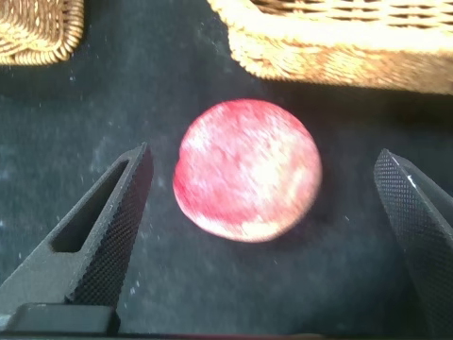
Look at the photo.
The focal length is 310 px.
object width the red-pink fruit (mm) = 61
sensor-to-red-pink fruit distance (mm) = 118
